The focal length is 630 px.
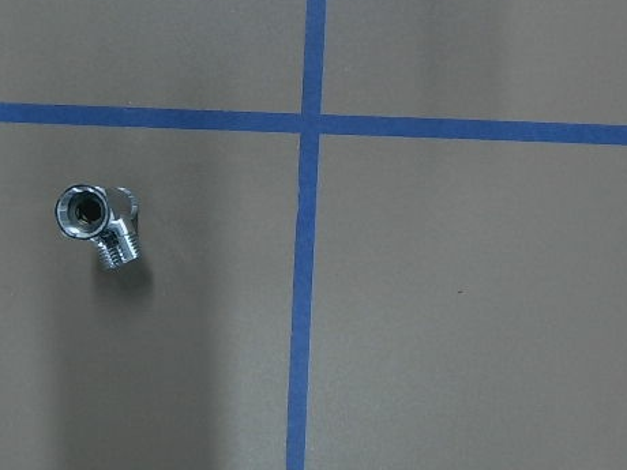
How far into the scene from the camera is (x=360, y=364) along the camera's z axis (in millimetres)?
335

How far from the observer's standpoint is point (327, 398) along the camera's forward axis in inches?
13.23

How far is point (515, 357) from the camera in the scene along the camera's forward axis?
33.7cm

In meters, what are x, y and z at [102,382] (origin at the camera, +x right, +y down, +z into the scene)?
(-0.112, 0.078, 0.332)

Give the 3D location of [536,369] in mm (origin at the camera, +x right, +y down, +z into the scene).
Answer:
(117, 71, 338)

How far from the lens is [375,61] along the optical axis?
0.322 metres

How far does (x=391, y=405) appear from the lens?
0.337 m

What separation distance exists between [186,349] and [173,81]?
14.1 centimetres

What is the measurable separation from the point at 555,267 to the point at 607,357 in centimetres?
5.5

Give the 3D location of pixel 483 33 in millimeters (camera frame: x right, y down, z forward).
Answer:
(86, -103, 322)

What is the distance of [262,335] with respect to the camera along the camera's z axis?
1.090ft

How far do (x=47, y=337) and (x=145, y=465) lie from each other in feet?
0.283

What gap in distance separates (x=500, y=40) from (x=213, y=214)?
17.2 centimetres

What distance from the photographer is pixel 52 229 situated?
32.5 centimetres

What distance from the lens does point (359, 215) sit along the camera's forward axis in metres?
0.328

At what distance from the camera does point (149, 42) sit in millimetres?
318

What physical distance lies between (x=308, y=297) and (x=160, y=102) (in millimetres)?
128

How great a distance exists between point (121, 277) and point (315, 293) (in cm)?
10.2
